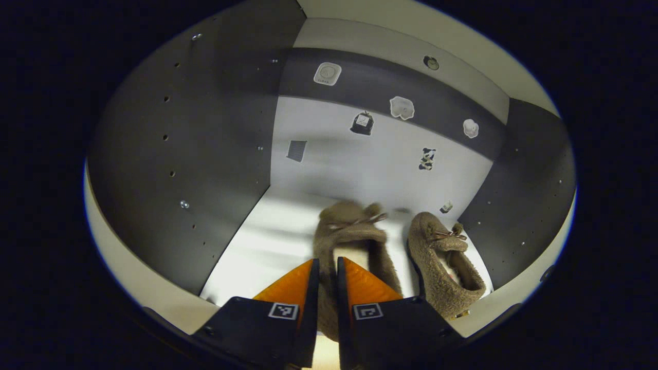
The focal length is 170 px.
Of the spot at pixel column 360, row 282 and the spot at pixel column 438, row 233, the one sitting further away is the spot at pixel column 438, row 233.
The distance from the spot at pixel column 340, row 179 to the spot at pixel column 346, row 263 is 0.22 meters.
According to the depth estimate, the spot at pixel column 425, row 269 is 0.17 meters from the camera.
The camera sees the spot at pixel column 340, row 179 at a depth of 0.32 meters.
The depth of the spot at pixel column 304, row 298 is 0.07 meters.
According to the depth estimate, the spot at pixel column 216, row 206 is 0.15 meters from the camera.
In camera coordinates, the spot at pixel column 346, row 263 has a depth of 0.13 meters.
